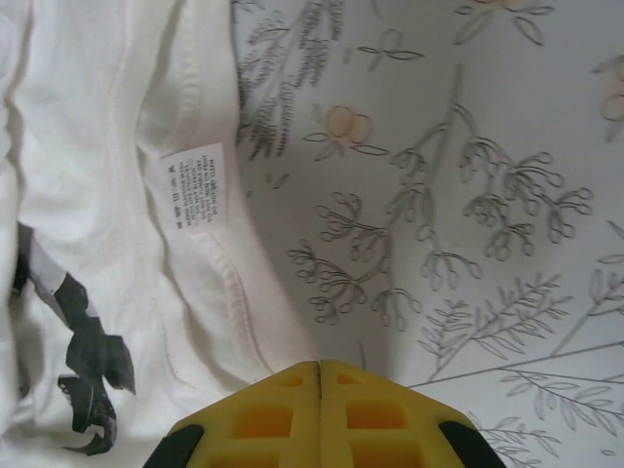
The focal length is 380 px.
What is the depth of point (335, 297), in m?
0.15
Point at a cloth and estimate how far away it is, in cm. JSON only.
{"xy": [137, 321], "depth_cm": 20.6}
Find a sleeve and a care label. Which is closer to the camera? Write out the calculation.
Sleeve: pixel (7, 233), depth ~ 25.0 cm
Care label: pixel (196, 171), depth ~ 15.7 cm
Depths: 15.7 < 25.0
Closer to the camera: care label
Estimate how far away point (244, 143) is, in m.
0.15
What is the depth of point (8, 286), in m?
0.26
